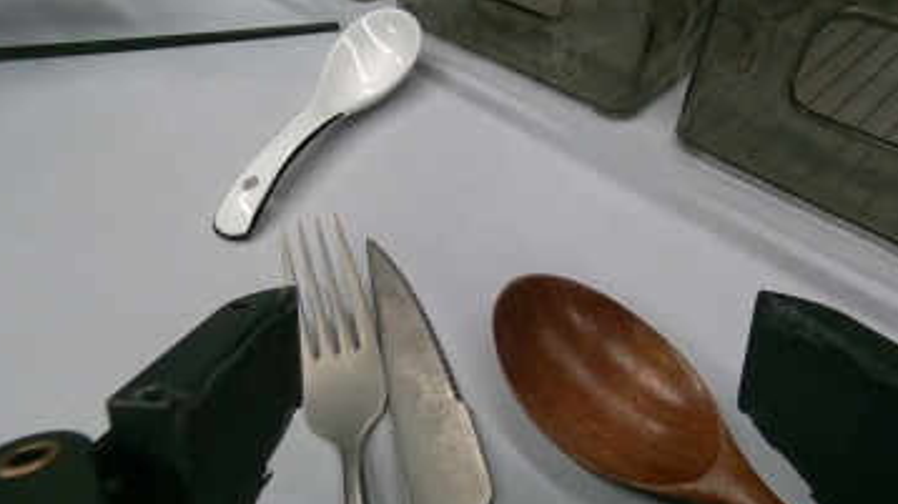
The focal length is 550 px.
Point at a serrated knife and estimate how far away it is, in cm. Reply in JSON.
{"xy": [430, 397], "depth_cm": 14.6}
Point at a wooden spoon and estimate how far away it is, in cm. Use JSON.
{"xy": [613, 374], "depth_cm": 13.7}
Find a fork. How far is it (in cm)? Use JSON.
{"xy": [337, 349], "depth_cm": 15.8}
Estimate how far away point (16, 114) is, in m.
0.259
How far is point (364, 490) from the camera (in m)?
0.131
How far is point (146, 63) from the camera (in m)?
0.283
